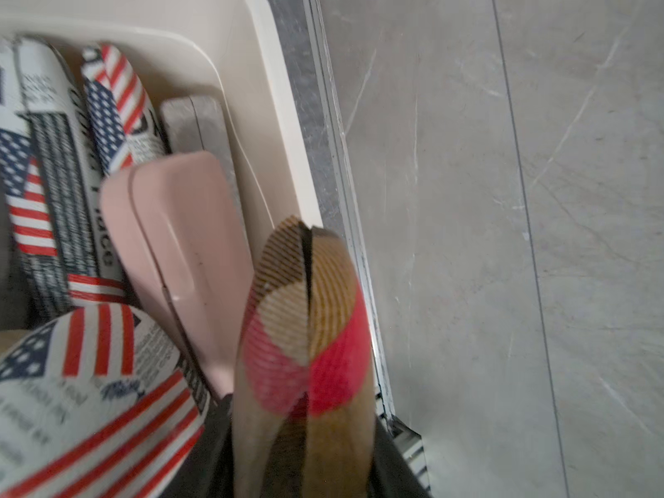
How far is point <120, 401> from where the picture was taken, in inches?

3.5 inches

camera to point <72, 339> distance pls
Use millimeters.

86 millimeters

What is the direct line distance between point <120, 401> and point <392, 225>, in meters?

0.374 meters

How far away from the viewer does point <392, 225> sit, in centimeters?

41.9 centimeters

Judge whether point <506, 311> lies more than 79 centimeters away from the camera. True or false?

false

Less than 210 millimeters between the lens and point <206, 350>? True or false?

true

